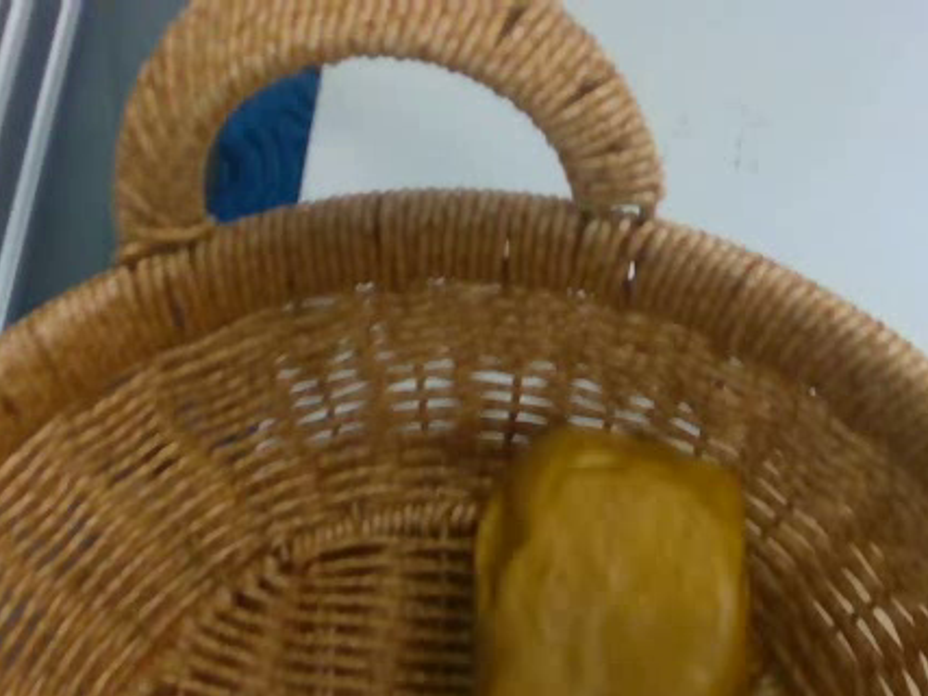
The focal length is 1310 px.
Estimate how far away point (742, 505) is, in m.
0.263
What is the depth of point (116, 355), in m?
0.282
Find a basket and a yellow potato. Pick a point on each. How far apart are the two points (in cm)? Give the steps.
Basket: pixel (16, 525), depth ≈ 29.1 cm
Yellow potato: pixel (613, 640), depth ≈ 24.6 cm
Offset in the image plane ≈ 12.7 cm
Depth offset = 29.1 - 24.6 = 4.5 cm
Total distance = √(offset in the image plane² + depth offset²) = √(12.7² + 4.5²) = 13.5 cm
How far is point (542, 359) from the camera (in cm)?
29.0
